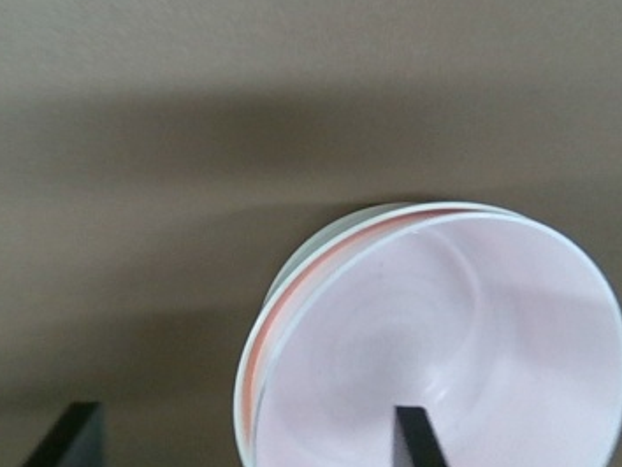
Which sits further from the lens, the white bowl at x=318, y=251 or the pink bowl at x=461, y=362?
A. the white bowl B. the pink bowl
B.
Which sits further from the lens, the surface at x=283, y=2 or the surface at x=601, y=185?
A. the surface at x=601, y=185 B. the surface at x=283, y=2
A.
Which sits further from the lens, the surface at x=18, y=25 or the surface at x=213, y=258?
A. the surface at x=18, y=25 B. the surface at x=213, y=258
B.
quick q: the surface at x=85, y=223 under 10 cm from the cam?
A. No B. Yes
A.
Tell me how far into the scene the surface at x=573, y=250 sits, measured from the camera.
A. 37.0 cm B. 70.1 cm C. 19.5 cm
C.
I'm wondering how far the white bowl at x=318, y=251 is from the pink bowl at x=461, y=362.
A. 7.9 cm B. 12.5 cm
A.
Let me check the distance from the surface at x=76, y=141 to the surface at x=18, y=25.
A. 3.9 cm B. 2.0 cm
A.
Work out how far the surface at x=76, y=141 is from the camera's viewpoint.
A. 40.2 cm B. 21.2 cm
B.
